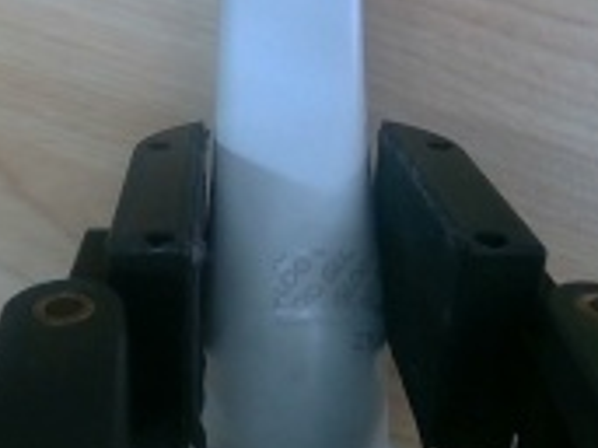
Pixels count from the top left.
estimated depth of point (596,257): 12.1 centimetres
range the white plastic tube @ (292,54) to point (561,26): 5.0 centimetres
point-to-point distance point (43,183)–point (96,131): 1.2 centimetres
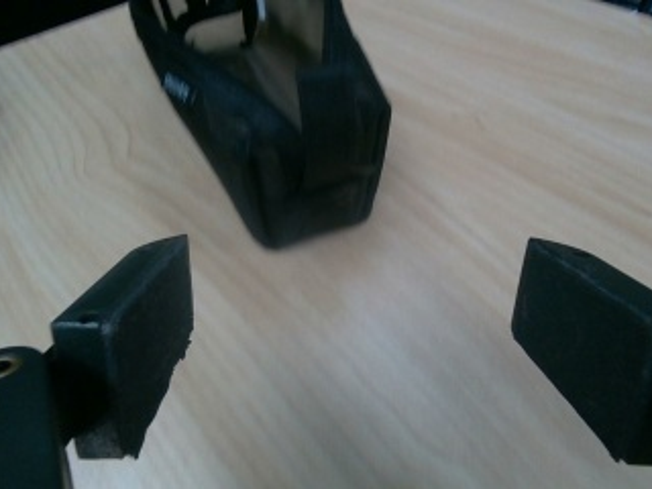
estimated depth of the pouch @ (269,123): 15.9 centimetres
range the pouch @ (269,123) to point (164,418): 11.3 centimetres
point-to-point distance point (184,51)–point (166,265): 12.7 centimetres
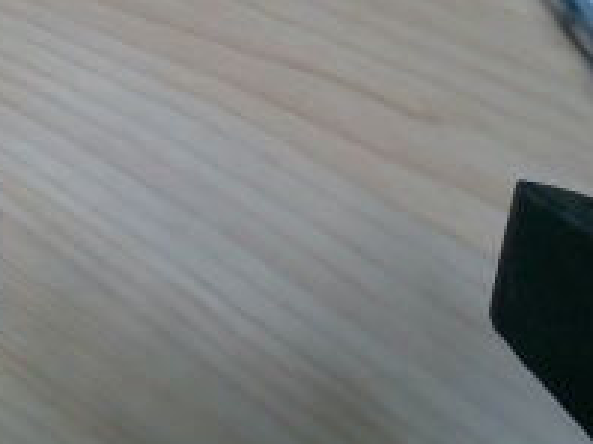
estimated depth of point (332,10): 18.2 centimetres
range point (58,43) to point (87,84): 1.8 centimetres
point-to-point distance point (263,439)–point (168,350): 2.5 centimetres
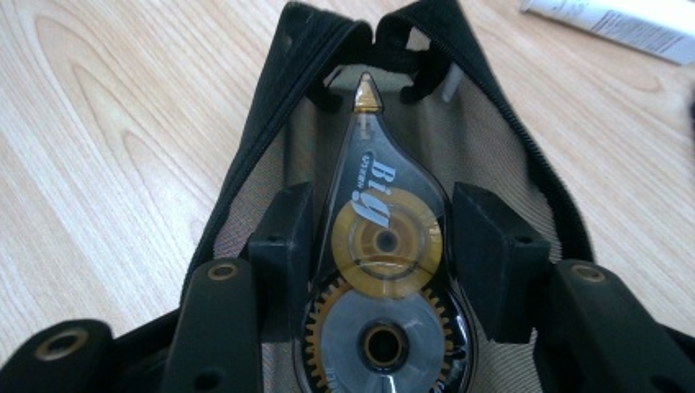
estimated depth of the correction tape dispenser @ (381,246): 9.3 centimetres
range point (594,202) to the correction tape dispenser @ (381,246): 13.2 centimetres
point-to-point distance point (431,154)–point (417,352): 10.8 centimetres
